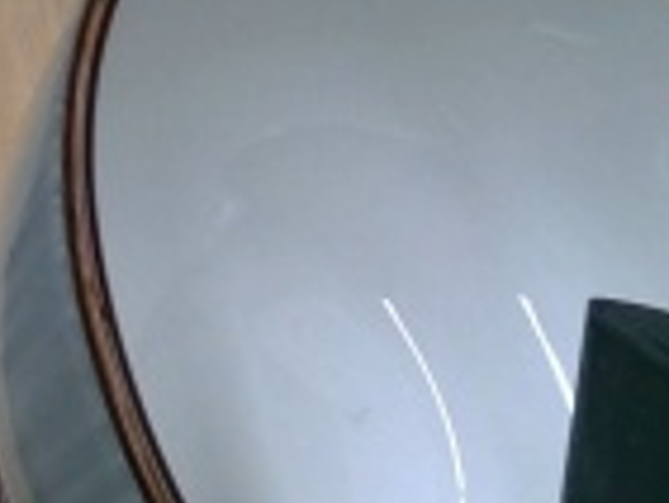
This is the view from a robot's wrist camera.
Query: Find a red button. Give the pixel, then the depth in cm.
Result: I don't see the red button anywhere in the frame.
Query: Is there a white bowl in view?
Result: yes
